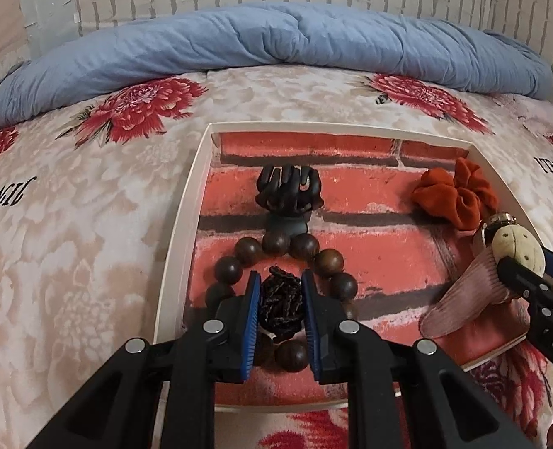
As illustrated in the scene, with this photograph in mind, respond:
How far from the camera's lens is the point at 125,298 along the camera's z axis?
0.154m

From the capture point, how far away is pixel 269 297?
11.4cm

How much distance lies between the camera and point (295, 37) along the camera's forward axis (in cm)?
44.0

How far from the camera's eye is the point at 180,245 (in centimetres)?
15.8

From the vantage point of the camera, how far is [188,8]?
62.8cm

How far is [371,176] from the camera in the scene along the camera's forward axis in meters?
0.241

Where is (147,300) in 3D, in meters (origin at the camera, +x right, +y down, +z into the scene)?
(-0.089, 0.053, 0.156)

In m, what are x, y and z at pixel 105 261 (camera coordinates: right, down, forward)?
(-0.136, 0.031, 0.170)

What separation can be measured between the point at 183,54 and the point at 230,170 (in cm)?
39.1

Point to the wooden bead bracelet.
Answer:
(248, 251)

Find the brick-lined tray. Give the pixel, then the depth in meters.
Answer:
[193, 217], 0.187 meters

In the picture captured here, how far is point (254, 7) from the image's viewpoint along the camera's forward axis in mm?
461

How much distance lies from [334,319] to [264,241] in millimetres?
97

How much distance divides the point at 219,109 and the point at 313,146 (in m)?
0.168

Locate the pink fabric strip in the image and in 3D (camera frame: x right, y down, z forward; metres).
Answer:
(459, 300), at (0.124, 0.053, 0.137)

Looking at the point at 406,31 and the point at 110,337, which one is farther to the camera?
the point at 406,31

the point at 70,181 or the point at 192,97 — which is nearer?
the point at 70,181

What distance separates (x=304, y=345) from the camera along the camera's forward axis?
0.128 m

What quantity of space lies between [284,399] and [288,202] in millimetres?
126

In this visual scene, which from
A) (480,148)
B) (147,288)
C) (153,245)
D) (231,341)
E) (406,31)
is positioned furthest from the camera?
(406,31)
